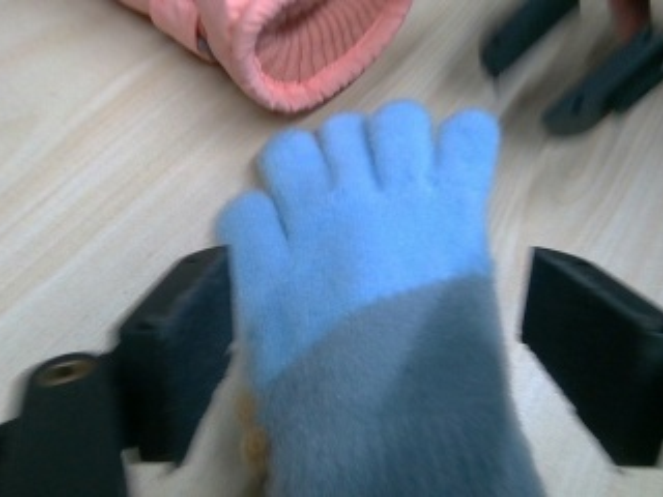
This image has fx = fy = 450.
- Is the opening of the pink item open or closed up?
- Its opening is open, showing a ribbed inside.
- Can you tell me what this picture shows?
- A fuzzy glove-like item in light blue and grey-blue lies on a pale wood-grain surface between dark gripper fingers, with a pink ribbed item and another dark gripper nearby.
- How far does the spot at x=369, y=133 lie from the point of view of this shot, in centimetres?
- 16.2 cm.
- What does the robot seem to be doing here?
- It seems to be reaching down to handle a piece of clothing on the table.
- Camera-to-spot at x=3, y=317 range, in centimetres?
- 12.5 cm.
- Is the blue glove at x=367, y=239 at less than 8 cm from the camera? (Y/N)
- N.
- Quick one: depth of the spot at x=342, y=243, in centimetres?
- 13.0 cm.
